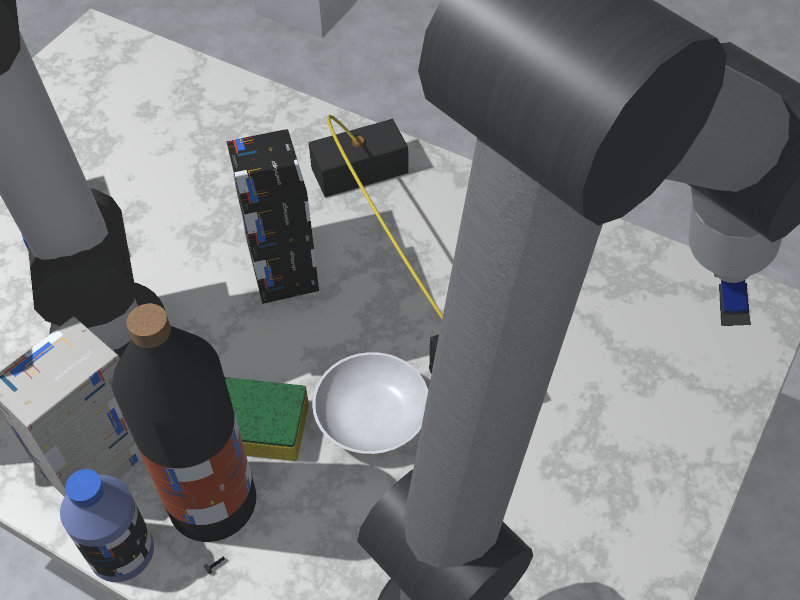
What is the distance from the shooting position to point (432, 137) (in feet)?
8.15

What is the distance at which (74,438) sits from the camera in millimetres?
933

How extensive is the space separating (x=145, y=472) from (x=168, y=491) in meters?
0.14

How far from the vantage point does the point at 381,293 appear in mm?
1164

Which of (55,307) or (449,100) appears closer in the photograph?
(449,100)

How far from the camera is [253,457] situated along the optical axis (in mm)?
1042

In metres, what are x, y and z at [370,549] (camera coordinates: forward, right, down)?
(0.768, -0.022, 0.188)

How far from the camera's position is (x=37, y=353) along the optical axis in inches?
36.02

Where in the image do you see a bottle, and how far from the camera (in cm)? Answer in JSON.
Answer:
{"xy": [106, 525], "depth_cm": 88.4}

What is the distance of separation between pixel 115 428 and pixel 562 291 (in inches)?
23.44

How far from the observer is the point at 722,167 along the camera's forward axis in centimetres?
56.0

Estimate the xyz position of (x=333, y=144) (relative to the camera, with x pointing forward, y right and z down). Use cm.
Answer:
(123.6, -8.1, -18.9)

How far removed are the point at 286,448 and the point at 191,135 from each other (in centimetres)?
49.6

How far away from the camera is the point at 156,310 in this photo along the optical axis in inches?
30.26

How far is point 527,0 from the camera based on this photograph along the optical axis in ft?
1.38

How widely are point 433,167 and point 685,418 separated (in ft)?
1.46

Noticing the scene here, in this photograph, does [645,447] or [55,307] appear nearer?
[55,307]
